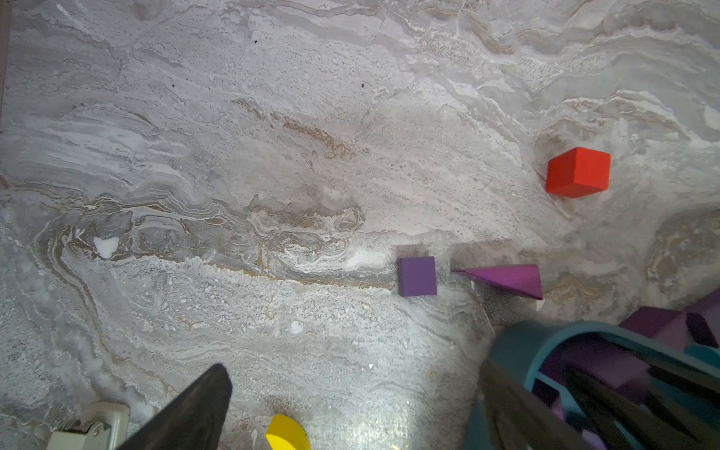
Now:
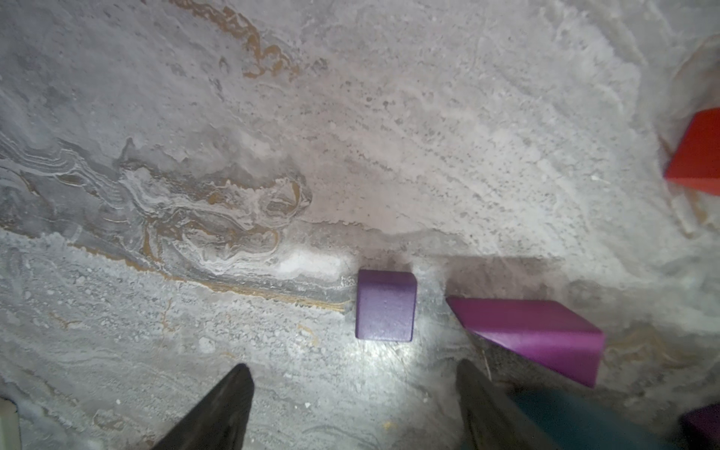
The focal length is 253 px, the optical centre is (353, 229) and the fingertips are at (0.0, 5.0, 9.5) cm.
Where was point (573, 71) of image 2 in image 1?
[488, 147]
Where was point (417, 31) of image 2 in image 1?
[411, 134]
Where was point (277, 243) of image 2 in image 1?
[345, 248]
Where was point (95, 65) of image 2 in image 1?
[240, 158]
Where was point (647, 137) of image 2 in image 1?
[531, 173]
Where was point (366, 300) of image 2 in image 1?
[405, 273]
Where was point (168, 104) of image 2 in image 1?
[282, 174]
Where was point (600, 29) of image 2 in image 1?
[495, 129]
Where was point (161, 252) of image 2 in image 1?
[269, 262]
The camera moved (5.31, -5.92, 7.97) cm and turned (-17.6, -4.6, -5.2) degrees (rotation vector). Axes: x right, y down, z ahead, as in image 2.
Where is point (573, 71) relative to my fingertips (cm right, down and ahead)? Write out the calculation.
Same point in image 1: (488, 147)
Lens distortion: small, but non-square pixels can throw off triangulation
Depth ≈ 11.3 cm
Right of the camera ≈ 9.9 cm
Down from the camera ≈ -6.6 cm
From the fingertips = (right, down, depth) - fingertips = (9.9, -6.6, 11.3) - (0.0, 5.0, 9.5) = (9.9, -11.6, 1.8) cm
Between the fingers? no
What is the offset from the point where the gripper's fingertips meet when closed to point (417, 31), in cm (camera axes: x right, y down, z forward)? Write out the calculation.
Same point in image 1: (411, 134)
Lens distortion: small
Without the rotation = (411, 134) rotated by (17.6, 4.6, 5.2) degrees = (461, 34)
Shift in x = 461 - 417 = 44 px
Pixels from centre = 461 - 353 = 108 px
Depth = (focal length · move right - pixels from centre · move ahead) / shift = (253 · 5.31 - 108 · 7.97) / 44 = (1343.43 - 860.76) / 44 = 482.67 / 44 = 11.0 cm
Right of the camera ≈ 2.7 cm
Down from the camera ≈ -8.1 cm
From the fingertips = (right, down, depth) - fingertips = (2.7, -8.1, 11.0) - (0.0, 5.0, 9.5) = (2.7, -13.1, 1.5) cm
Between the fingers? no
